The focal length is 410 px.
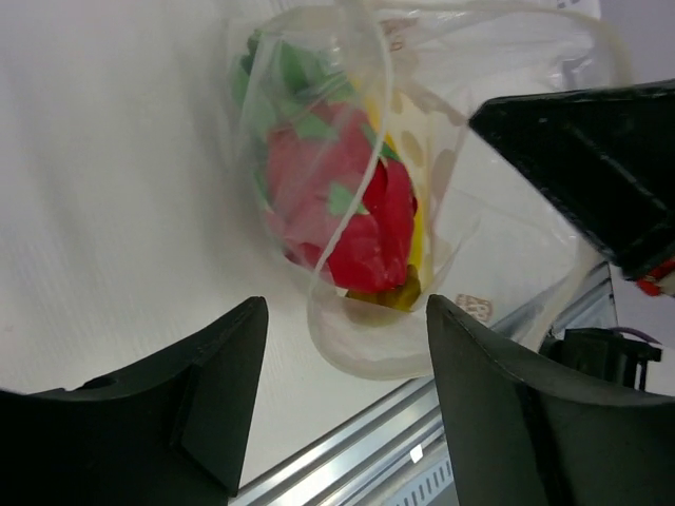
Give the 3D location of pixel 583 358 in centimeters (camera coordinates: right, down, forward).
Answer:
(23.7, 10.3, 40.1)

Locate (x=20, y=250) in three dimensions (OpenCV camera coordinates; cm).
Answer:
(-18.5, -0.2, 23.3)

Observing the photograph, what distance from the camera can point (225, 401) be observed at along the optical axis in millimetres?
99

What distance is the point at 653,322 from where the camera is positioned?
0.65 metres

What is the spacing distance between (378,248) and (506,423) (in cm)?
17.0

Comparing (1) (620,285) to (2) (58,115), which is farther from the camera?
(1) (620,285)

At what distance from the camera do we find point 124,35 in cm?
26.5

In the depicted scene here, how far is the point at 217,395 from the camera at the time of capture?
9.3 cm

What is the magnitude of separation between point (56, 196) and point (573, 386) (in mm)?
278

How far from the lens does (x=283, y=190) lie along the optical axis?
244 mm

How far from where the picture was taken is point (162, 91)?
0.28 meters

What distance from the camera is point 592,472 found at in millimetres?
53

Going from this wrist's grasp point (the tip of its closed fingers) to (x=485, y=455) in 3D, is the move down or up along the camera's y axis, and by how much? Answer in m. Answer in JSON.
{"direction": "down", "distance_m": 0.023}

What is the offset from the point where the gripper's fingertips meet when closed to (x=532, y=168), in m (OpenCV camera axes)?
(0.075, -0.053, 0.015)

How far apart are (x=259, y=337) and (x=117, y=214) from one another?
7.14 inches

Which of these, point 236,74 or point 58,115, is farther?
point 236,74

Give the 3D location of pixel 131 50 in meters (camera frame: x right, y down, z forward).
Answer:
(-0.139, -0.134, 0.268)

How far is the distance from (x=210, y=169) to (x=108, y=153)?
0.07m

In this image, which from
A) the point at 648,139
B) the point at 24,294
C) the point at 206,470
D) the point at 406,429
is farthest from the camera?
the point at 406,429

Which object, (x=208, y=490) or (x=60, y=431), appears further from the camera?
(x=208, y=490)

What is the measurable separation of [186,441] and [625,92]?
0.570 ft

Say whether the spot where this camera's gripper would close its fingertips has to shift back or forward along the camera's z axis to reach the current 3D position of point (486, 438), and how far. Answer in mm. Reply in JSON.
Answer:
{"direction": "back", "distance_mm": 66}

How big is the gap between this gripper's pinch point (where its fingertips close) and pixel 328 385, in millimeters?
228

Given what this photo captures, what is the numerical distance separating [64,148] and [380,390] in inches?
12.43

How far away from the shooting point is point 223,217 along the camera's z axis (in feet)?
0.99

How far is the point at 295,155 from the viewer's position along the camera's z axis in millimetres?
235

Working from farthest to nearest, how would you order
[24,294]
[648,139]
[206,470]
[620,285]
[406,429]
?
[620,285] → [406,429] → [24,294] → [648,139] → [206,470]
